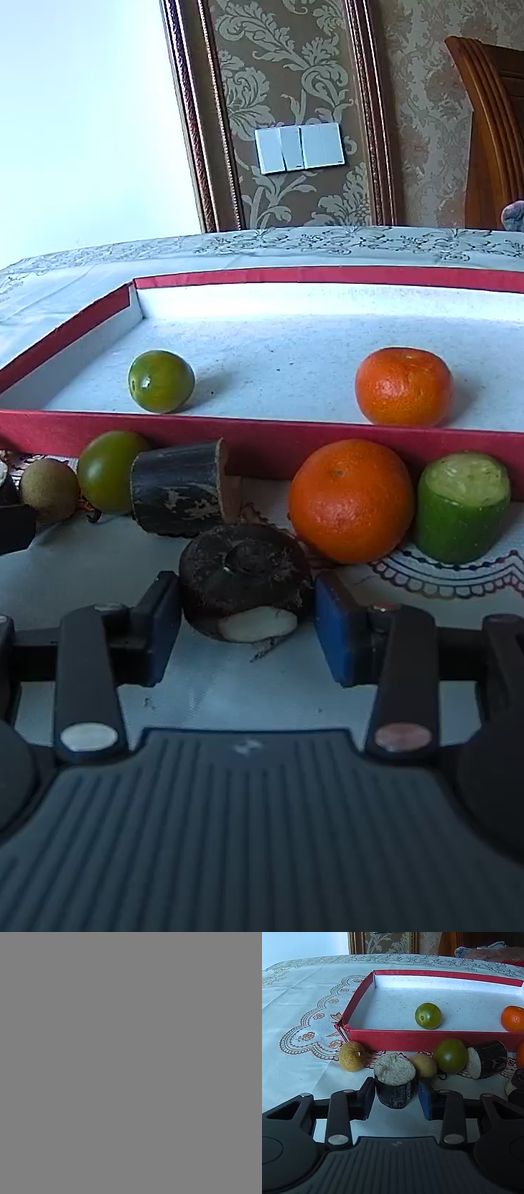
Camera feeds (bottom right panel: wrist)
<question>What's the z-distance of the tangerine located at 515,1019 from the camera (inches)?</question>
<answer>around 9.0 inches</answer>
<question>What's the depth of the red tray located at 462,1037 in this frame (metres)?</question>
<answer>around 0.196 metres</answer>
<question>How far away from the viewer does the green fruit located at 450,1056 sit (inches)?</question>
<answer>around 7.0 inches</answer>
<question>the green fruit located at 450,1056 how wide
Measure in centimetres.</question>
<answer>around 3.3 centimetres</answer>
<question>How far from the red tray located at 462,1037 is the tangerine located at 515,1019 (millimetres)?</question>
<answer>around 101 millimetres</answer>
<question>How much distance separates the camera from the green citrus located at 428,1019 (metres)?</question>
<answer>around 0.238 metres</answer>
